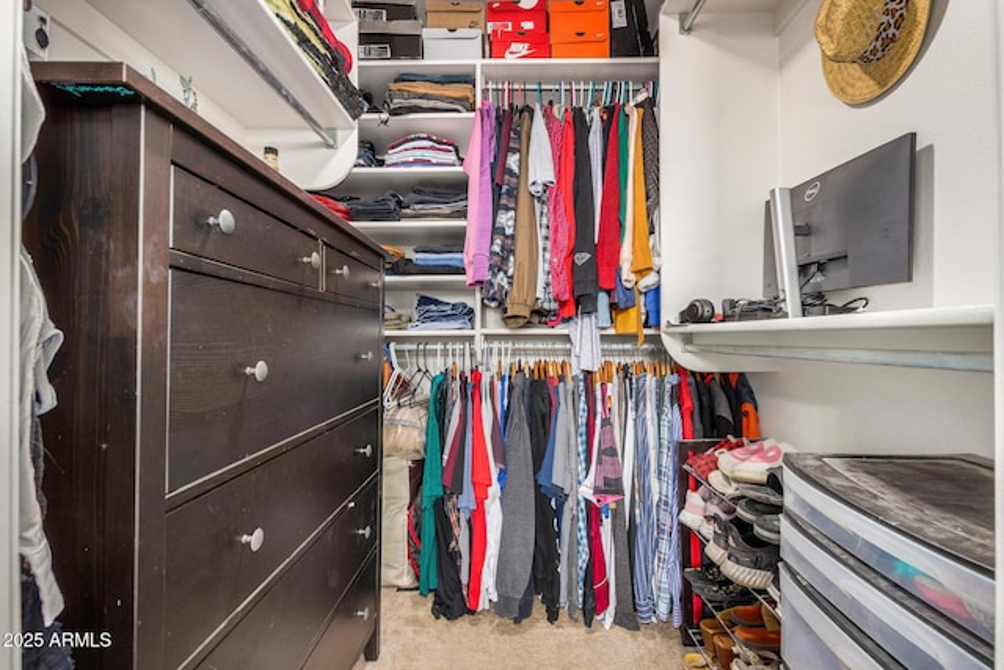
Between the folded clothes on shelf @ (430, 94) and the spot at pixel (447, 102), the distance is 0.2 feet.
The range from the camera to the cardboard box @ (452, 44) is 5.9 feet.
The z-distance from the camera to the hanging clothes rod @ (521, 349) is 6.4 feet.
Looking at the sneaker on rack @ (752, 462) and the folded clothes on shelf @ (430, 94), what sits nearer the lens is the sneaker on rack.
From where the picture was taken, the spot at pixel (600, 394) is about 5.6 feet away.
